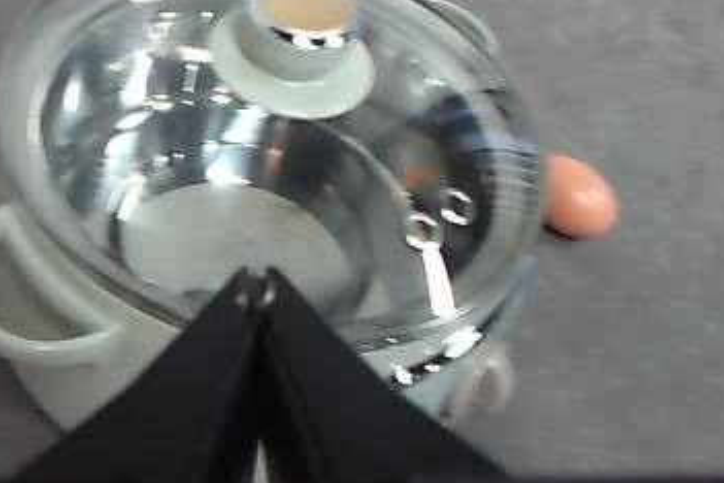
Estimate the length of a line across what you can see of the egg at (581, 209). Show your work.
Physical size ≈ 4.6 cm
Opposite edges: (580, 238), (583, 162)
Size in pixels = √((583 - 580)² + (238 - 162)²) = 76 px
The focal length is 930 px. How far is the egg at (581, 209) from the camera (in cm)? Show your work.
Distance from the camera = focal length × physical size / size in pixels = 930 × 4.6 / 76 = 56.3 cm
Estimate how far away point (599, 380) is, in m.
0.500
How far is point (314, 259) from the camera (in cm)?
50.3
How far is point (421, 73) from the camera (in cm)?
47.9
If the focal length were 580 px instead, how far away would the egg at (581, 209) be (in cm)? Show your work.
Distance from the camera = focal length × physical size / size in pixels = 580 × 4.6 / 76 = 35.1 cm
